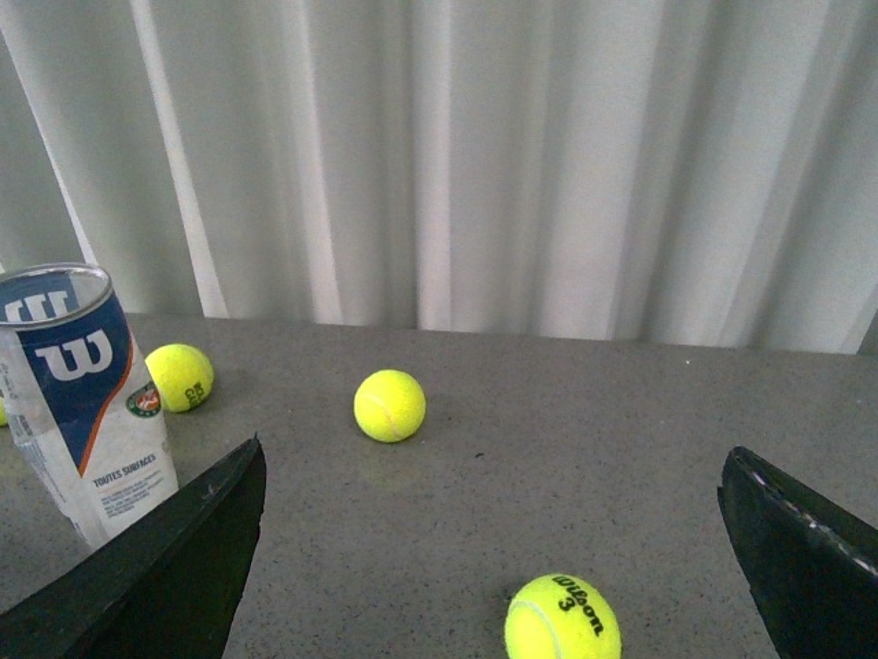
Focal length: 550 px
Tell me the up/down offset of the ball at (559, 618) relative to the end effector's line of sight in the wrist image. No need to be exact. Reply in plain English. About 22 cm down.
How far do I shift left or right to line up with the ball at (559, 618)? No need to be exact. Reply in plain English. Looks like 6 cm to the right.
Give the straight-line distance between the can and the tool tip. No need to be exact. Reply in plain English. 30 cm, roughly.
Does the TCP fall short of the ball at (559, 618) after 9 cm along its heading? Write 1 for yes and 0 for no. 1
